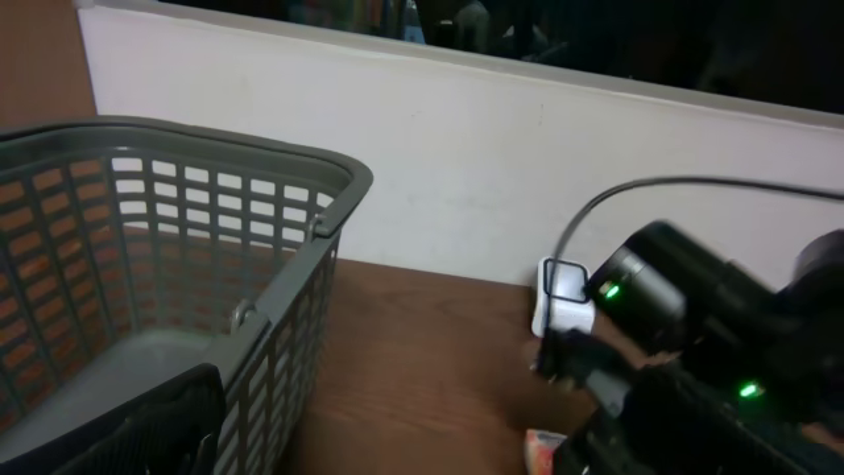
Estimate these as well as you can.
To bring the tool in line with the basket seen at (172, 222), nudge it left.
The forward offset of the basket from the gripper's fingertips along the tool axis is 34.0 cm.
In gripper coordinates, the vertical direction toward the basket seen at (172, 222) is down.
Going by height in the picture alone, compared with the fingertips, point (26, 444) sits lower.
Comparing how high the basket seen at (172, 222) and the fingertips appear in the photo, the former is higher.
